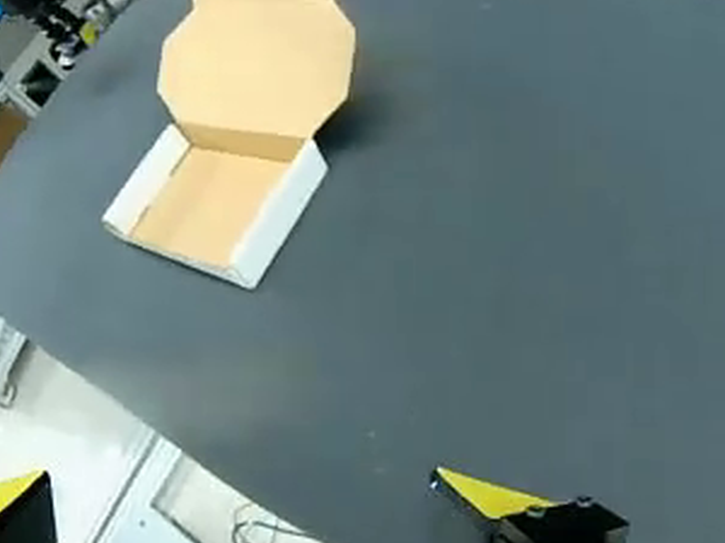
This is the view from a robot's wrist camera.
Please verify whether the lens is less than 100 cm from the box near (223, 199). yes
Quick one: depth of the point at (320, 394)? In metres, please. 0.367 m
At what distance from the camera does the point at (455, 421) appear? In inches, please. 13.0 in
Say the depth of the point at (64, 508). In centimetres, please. 117.5 cm
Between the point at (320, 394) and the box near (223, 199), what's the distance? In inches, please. 9.4 in
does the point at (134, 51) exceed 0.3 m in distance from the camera yes
